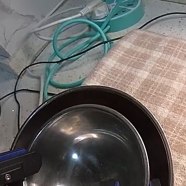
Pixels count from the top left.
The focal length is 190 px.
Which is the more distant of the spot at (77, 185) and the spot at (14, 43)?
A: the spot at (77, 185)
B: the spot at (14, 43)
B
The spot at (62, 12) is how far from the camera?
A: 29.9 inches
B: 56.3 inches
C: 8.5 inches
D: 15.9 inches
D
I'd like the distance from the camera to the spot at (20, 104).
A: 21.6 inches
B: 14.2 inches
B
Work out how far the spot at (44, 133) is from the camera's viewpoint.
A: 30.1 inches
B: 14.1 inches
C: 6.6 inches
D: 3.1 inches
C
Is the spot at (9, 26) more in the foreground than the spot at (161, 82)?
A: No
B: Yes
A
